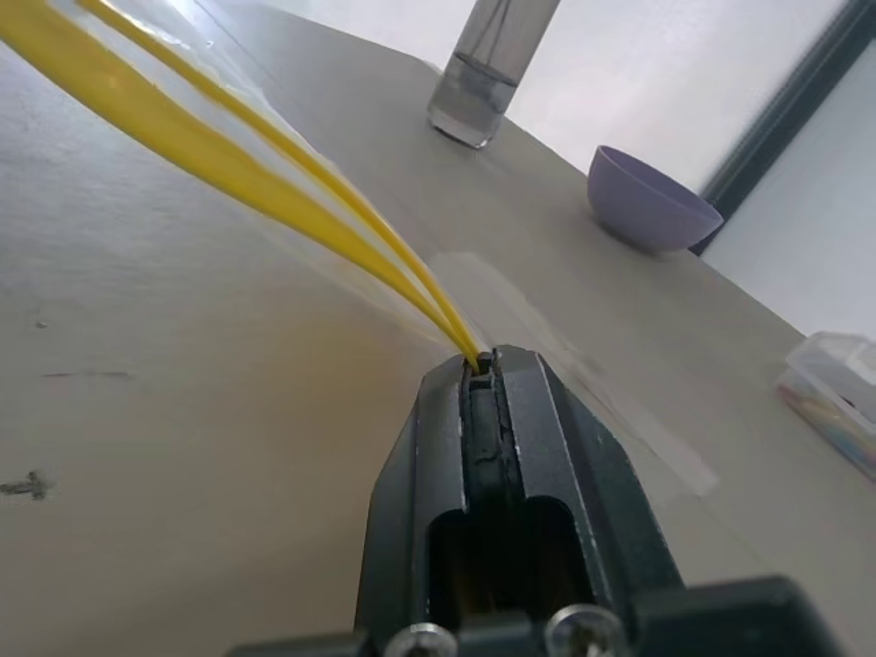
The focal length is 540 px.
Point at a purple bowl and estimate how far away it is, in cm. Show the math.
Pixel: (649, 211)
Opposite edges: (589, 176), (699, 239)
Size in pixels = sqrt((699 - 589)^2 + (239 - 176)^2) = 127 px
Real size: about 11.7 cm
Depth = focal length * real size / size in pixels = 540 * 11.7 / 127 = 49.7 cm
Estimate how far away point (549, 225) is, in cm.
46.9
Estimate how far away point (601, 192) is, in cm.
50.6
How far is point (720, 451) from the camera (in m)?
0.29
